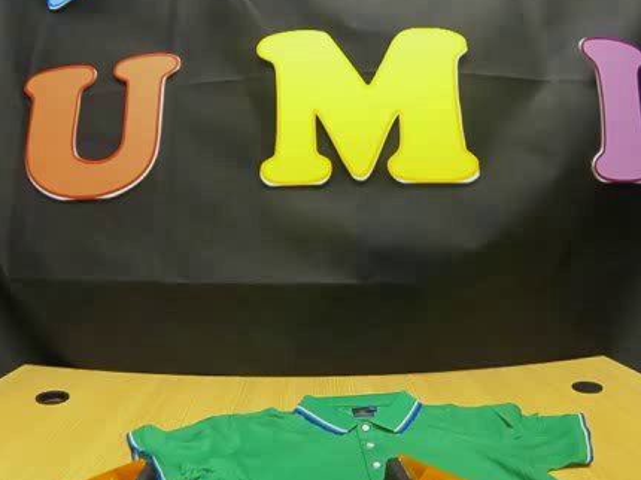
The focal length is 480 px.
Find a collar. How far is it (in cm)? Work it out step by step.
Position in the image: (394, 407)
Opposite edges: (297, 415), (418, 412)
Size in the image = √((418 − 297)² + (415 − 412)²) = 121 px
Physical size ≈ 15.6 cm
Distance = focal length × physical size / size in the image = 480 × 15.6 / 121 = 61.9 cm
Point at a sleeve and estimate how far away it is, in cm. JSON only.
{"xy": [546, 440], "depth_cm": 46.5}
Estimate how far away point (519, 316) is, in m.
0.69
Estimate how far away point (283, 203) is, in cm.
70.3
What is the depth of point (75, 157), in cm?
73.0
